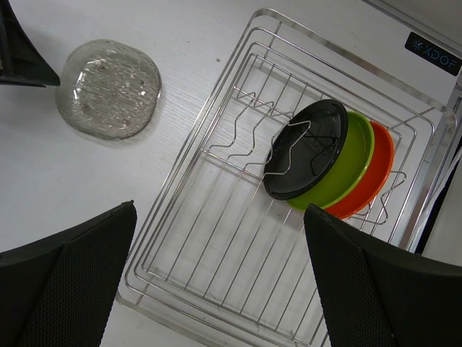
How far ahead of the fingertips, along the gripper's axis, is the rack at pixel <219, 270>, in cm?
Around 8.4 cm to go.
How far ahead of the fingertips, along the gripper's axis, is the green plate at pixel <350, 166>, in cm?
Around 14.2 cm to go.
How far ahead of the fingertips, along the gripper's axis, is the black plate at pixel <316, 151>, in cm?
Around 17.0 cm to go.
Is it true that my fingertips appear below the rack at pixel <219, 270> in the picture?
No.
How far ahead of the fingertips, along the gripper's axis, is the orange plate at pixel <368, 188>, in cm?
Around 11.5 cm to go.
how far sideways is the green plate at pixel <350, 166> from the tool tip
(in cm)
It comes to 14.7 cm right.
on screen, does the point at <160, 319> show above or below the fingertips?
The point at <160, 319> appears below the fingertips in the photo.
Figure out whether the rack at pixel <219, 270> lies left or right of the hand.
My answer: left.
